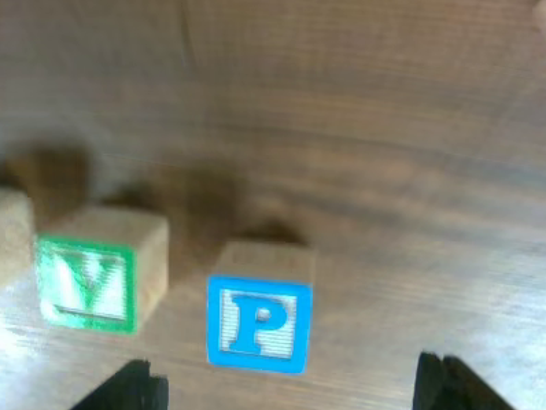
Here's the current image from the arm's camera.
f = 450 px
What's the minimum gripper opening that fits around the blue block?
A. 2.3 inches B. 1.1 inches C. 1.6 inches
-> B
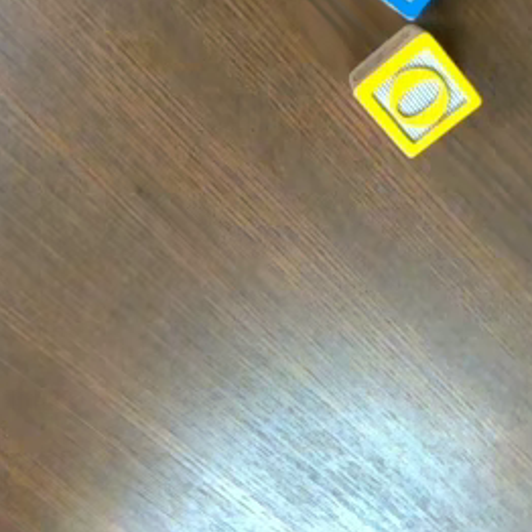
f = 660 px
What's the minimum gripper opening that fits around the yellow cube at [415, 94]?
A. 0.6 inches B. 0.3 inches C. 2.2 inches D. 1.2 inches
-> D
